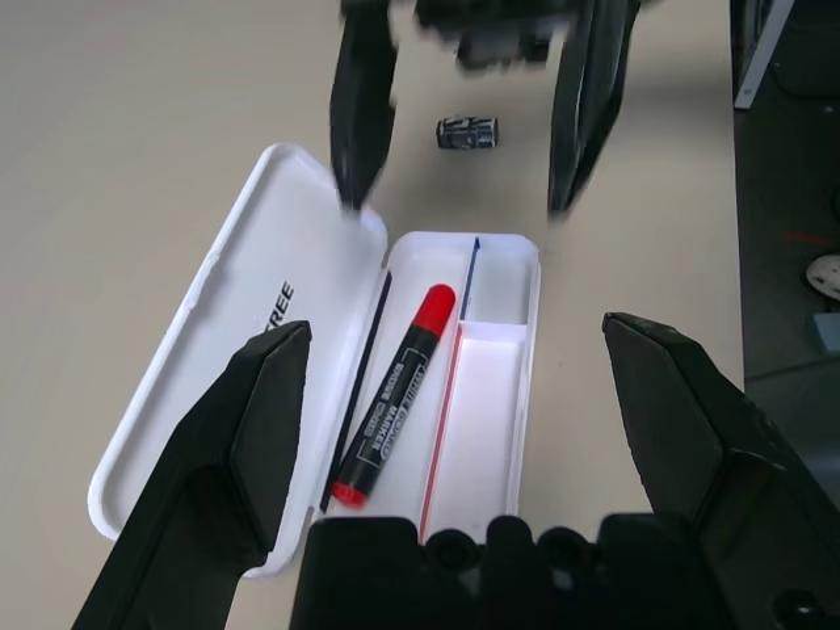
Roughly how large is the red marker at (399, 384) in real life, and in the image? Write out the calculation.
True size ~ 12.7 cm
Endpoints: (343, 506), (446, 285)
Size in pixels = sqrt((446 - 343)**2 + (506 - 285)**2) = 244 px
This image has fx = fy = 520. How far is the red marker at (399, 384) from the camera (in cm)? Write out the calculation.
Depth = focal length * true size / size in pixels = 520 * 12.7 / 244 = 27.1 cm
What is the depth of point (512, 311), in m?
0.283
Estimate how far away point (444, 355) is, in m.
0.273
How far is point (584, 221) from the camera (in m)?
0.318
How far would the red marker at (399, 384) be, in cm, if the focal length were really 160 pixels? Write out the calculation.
Depth = focal length * true size / size in pixels = 160 * 12.7 / 244 = 8.3 cm
